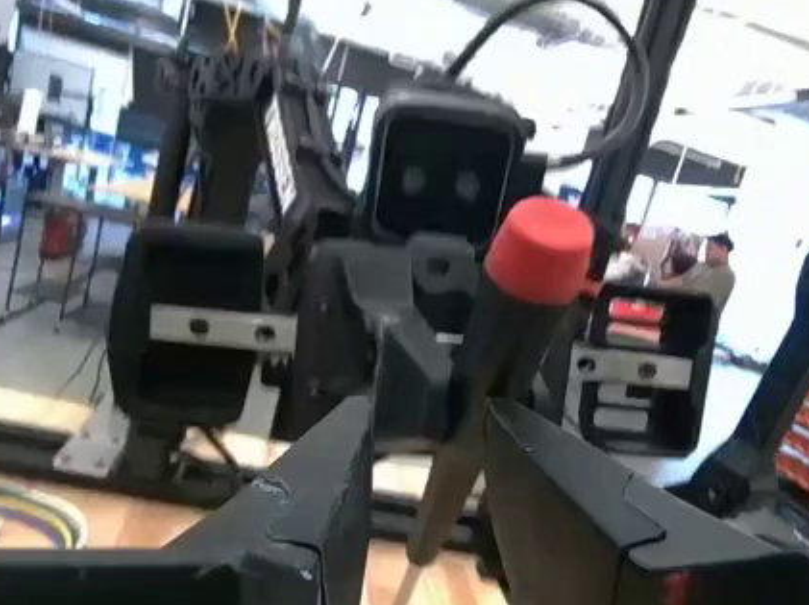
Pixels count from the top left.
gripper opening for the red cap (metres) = 0.014
